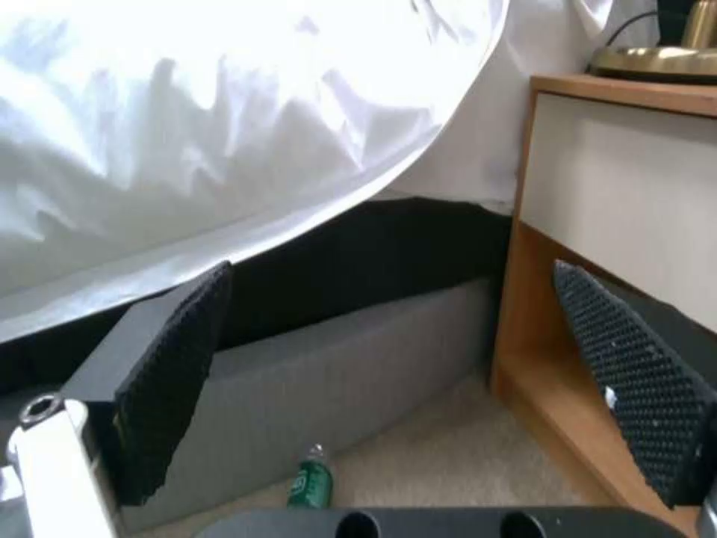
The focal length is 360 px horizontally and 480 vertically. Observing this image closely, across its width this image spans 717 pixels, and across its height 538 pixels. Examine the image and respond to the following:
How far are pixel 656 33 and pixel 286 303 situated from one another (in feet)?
2.18

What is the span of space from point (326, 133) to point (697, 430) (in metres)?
0.35

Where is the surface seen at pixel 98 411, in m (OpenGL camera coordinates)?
(-0.050, -0.020, -0.069)

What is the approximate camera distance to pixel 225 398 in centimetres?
49.7

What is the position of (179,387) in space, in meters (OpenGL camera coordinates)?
(-0.045, -0.022, -0.090)

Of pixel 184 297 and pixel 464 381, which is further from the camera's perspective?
pixel 464 381

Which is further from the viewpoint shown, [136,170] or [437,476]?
[437,476]

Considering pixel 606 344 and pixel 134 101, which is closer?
pixel 606 344

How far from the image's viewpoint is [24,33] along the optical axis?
1.011ft

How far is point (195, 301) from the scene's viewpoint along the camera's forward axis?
3.76 inches

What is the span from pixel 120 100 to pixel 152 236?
0.10m

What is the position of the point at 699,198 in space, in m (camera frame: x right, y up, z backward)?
(0.328, 0.052, -0.346)

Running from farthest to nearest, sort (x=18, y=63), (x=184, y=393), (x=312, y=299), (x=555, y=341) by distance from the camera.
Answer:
(x=555, y=341) > (x=312, y=299) > (x=18, y=63) > (x=184, y=393)

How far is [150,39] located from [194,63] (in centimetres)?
3.9

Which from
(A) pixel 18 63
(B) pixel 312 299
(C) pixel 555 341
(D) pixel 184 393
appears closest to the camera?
(D) pixel 184 393

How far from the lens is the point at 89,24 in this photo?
0.32 m

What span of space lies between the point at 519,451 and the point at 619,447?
0.15 meters

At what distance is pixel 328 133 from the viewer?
384 millimetres

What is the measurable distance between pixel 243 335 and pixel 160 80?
10.92 inches

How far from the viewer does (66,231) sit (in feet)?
1.14

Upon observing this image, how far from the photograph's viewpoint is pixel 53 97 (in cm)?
31.7

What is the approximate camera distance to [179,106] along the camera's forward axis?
1.114 ft

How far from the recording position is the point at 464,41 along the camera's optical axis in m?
0.39
